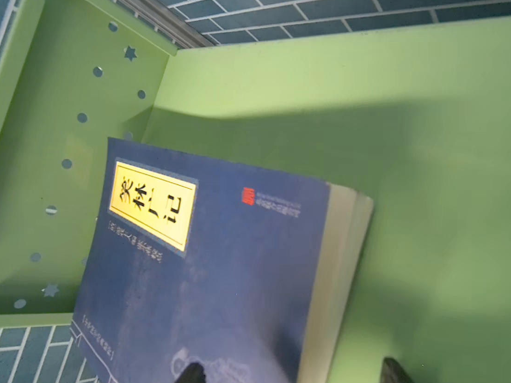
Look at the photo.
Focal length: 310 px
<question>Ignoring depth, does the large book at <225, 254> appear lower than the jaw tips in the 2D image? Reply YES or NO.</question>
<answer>NO.</answer>
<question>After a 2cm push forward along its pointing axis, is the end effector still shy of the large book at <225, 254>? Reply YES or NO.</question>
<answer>YES</answer>
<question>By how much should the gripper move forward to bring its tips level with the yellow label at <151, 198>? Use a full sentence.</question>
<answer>The forward distance from the fingertips along the tool axis to the yellow label at <151, 198> is 95mm.</answer>
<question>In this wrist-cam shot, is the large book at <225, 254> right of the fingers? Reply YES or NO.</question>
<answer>NO</answer>
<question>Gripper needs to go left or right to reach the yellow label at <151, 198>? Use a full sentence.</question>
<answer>Horizontally, the yellow label at <151, 198> is offset from the gripper to the left.</answer>
